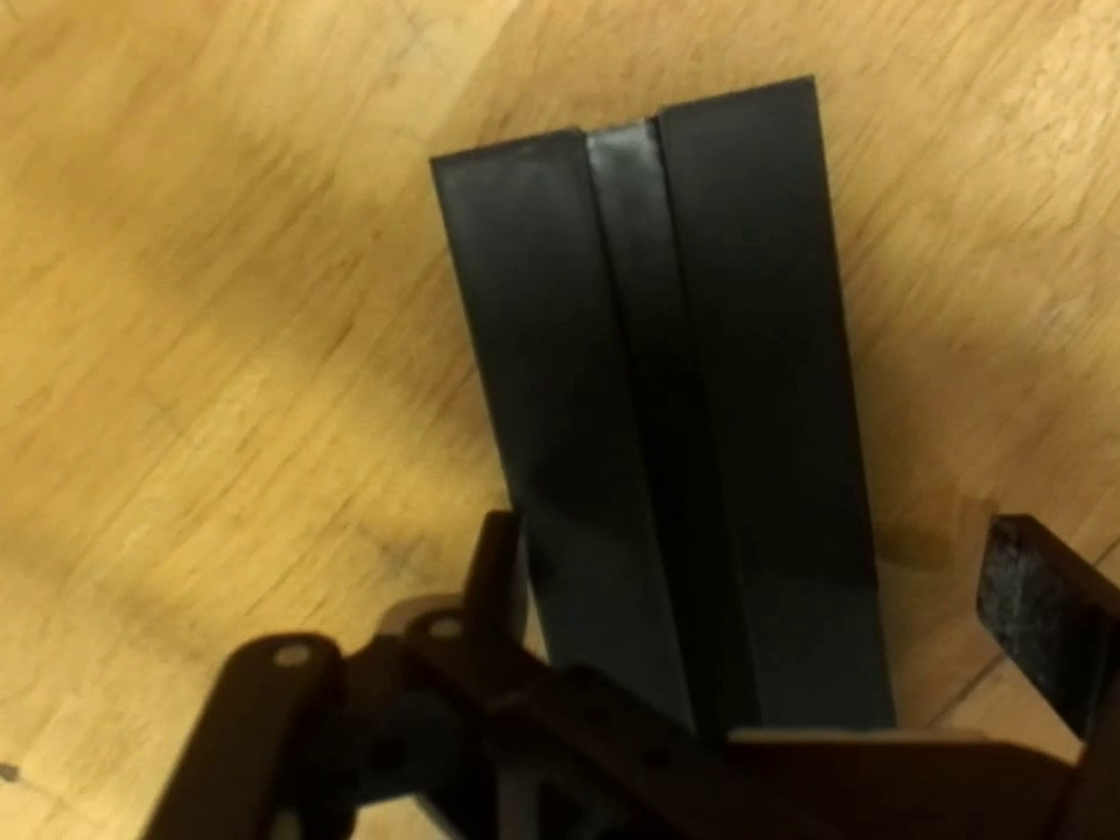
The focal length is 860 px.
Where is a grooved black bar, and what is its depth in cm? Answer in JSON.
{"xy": [740, 138], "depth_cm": 13.9}
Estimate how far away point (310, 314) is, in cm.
16.3
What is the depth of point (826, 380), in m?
0.15
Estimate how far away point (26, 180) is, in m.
0.16
